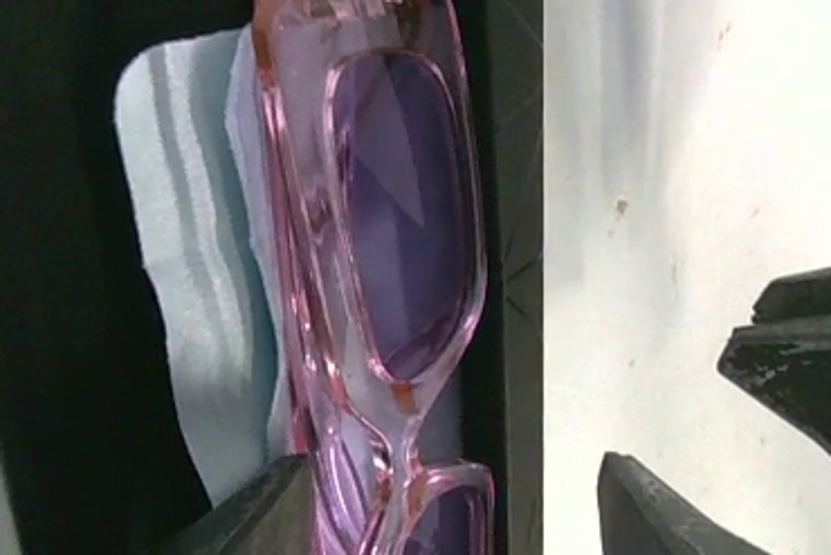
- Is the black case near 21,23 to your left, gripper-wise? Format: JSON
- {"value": true}
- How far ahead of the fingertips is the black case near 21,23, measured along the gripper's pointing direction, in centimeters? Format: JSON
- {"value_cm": 2.1}
